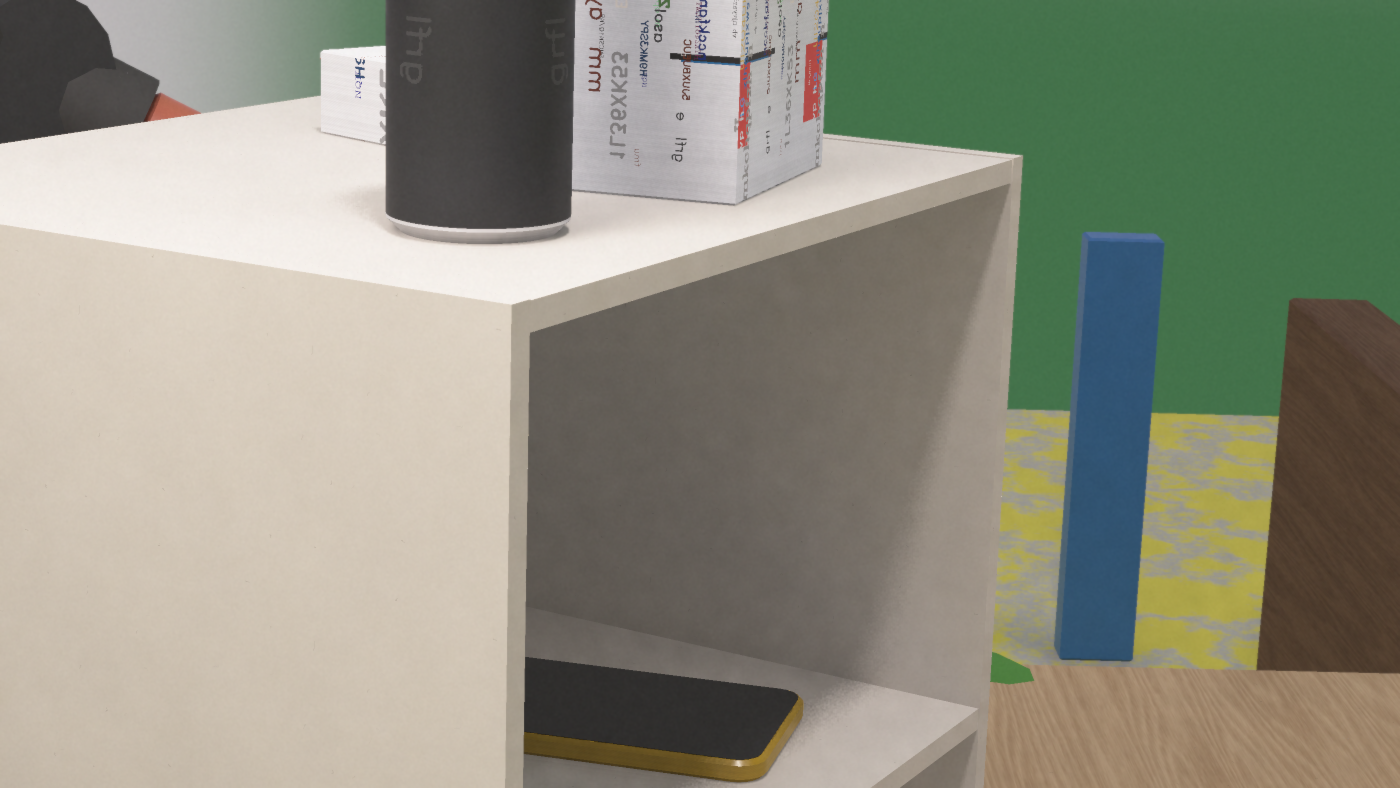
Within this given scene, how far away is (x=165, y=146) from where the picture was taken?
85.9 cm

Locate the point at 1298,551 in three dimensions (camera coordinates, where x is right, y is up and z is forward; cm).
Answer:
(70.1, -18.5, 295.8)

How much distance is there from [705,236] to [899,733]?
0.261 m

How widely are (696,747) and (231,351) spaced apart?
269 millimetres

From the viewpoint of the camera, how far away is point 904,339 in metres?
0.926

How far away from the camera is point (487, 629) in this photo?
2.130ft

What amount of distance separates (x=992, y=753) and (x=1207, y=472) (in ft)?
12.178

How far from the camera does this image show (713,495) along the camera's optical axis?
0.981 m

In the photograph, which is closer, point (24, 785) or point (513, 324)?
point (513, 324)

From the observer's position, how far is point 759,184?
79.8 cm

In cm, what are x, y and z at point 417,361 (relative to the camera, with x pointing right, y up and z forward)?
(-7.2, 0.8, 64.4)

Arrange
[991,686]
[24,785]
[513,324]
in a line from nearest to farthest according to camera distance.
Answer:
[513,324] < [24,785] < [991,686]

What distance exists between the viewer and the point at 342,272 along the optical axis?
2.157 feet

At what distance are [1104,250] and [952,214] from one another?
2958mm

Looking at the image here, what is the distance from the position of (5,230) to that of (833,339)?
1.110 ft

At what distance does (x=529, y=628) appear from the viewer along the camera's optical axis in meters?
1.011

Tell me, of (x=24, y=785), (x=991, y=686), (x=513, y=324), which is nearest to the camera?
(x=513, y=324)

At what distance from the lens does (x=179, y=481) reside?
27.29 inches

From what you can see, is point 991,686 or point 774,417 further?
point 991,686

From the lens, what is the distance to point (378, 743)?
2.216 ft

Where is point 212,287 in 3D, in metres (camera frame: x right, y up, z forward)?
(-0.130, 0.028, 0.674)

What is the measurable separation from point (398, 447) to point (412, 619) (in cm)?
4.6
